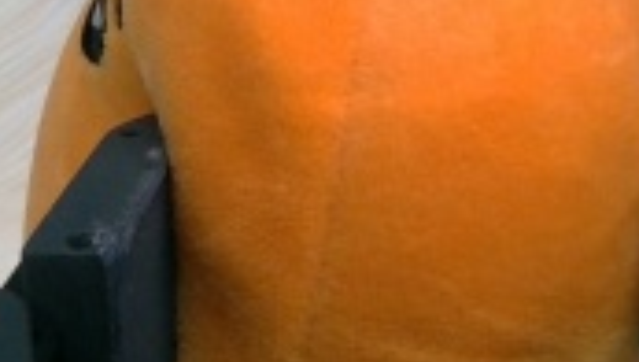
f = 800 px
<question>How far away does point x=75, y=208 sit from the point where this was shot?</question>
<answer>7.4 cm</answer>
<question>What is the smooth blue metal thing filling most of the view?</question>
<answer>It's orange and looks soft and fuzzy, not blue metal.</answer>
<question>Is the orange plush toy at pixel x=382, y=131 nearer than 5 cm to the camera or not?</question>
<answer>no</answer>
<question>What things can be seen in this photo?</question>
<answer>A fuzzy orange object, a dark gripper part, a pale surface</answer>
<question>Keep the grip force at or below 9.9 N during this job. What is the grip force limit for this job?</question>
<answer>9.9 N</answer>
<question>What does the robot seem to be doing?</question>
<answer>It seems to be handling or reaching for a soft, fuzzy object.</answer>
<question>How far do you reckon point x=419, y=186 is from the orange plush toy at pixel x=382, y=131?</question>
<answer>0.6 cm</answer>
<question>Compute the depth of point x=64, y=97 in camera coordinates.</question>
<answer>10.9 cm</answer>
